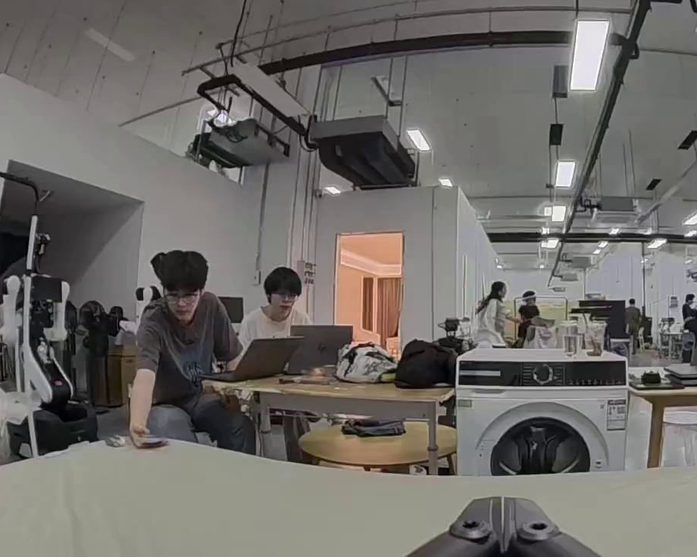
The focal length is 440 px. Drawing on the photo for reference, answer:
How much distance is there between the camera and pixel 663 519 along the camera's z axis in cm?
57.8

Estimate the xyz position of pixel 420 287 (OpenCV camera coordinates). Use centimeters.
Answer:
(107.0, 12.9, 644.4)

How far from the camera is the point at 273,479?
105.0cm

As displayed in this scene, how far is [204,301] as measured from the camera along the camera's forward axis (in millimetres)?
2049

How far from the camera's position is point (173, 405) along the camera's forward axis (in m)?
1.893

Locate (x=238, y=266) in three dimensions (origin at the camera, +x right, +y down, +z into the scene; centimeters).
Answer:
(-165.2, -18.7, 650.3)

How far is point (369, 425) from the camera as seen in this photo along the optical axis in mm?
2121

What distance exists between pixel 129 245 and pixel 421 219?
410.1 centimetres

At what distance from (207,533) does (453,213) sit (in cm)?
621.0

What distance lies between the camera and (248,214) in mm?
6790

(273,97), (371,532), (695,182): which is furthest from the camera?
(695,182)

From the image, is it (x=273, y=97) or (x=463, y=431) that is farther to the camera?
(x=273, y=97)

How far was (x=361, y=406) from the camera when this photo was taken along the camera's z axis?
1466mm

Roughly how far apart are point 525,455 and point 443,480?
1.567ft

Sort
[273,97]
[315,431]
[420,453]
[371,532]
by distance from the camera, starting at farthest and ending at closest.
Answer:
[273,97]
[315,431]
[420,453]
[371,532]

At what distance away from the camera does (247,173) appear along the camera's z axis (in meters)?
6.903

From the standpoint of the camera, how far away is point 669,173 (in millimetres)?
6866

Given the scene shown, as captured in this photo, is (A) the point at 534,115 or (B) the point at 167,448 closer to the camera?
(B) the point at 167,448

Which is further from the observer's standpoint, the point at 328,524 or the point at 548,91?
the point at 548,91

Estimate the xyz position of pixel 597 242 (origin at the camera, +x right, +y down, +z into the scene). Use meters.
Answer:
(4.629, -0.750, 7.238)

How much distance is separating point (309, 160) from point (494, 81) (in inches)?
131.52

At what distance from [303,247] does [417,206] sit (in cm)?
186.8

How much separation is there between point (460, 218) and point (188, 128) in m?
4.508
